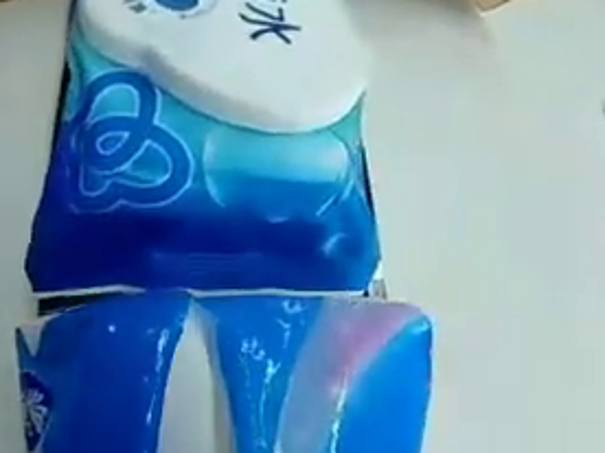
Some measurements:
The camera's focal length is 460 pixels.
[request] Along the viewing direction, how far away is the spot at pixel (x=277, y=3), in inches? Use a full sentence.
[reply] The camera sees the spot at pixel (x=277, y=3) at a depth of 4.4 inches.
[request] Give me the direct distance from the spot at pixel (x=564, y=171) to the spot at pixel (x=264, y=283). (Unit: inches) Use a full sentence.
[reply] The spot at pixel (x=264, y=283) lies at a distance from the spot at pixel (x=564, y=171) of about 7.7 inches.
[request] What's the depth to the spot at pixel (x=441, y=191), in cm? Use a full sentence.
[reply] Looking through the camera, the spot at pixel (x=441, y=191) is about 19.2 centimetres away.
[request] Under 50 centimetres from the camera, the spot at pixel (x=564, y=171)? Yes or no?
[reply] yes
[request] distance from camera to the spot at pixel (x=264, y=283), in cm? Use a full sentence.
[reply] Along the camera's viewing axis, the spot at pixel (x=264, y=283) is 12.3 centimetres out.
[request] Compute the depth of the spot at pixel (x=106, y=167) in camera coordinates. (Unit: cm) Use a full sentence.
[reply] The camera is separated from the spot at pixel (x=106, y=167) by 9.4 centimetres.
